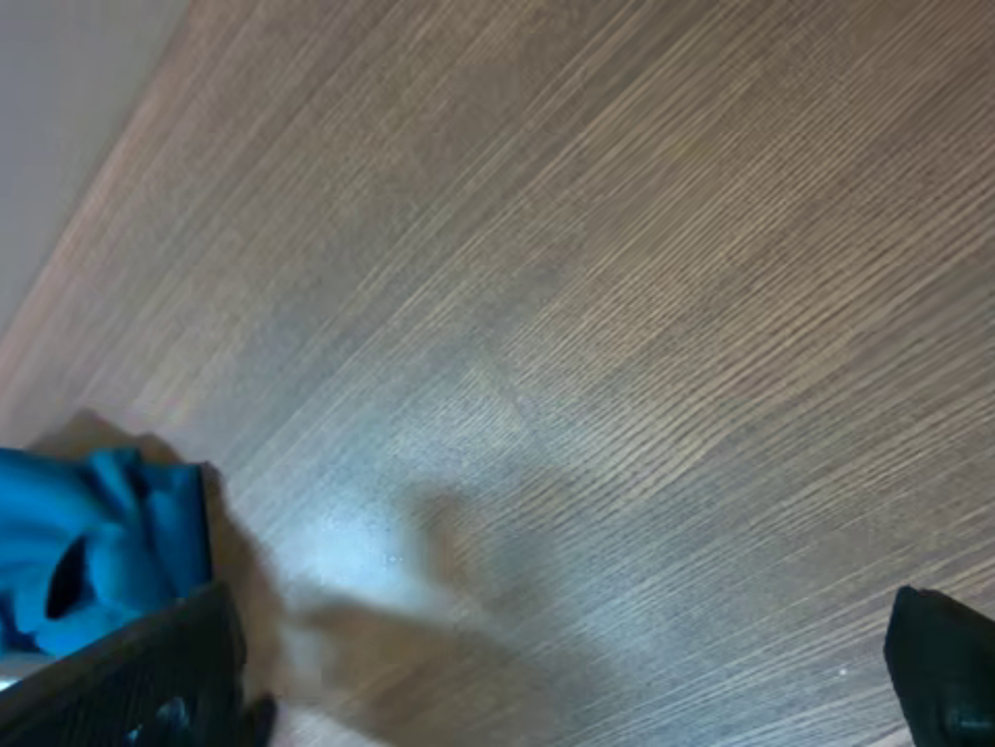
Lateral shift needed to align the end effector with the blue garment near (x=69, y=550), in mm? left: 296 mm
Distance the end effector must still advance to draw even with the blue garment near (x=69, y=550), in mm? around 232 mm
